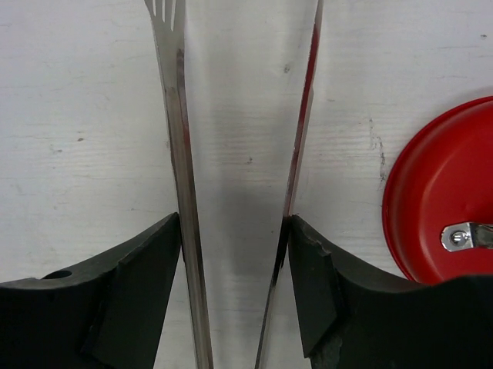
The arm's lateral step to align the jaws with the red lid is 0.090 metres right.
The left-right offset of the small metal handle with respect to the end effector is 0.103 metres right.
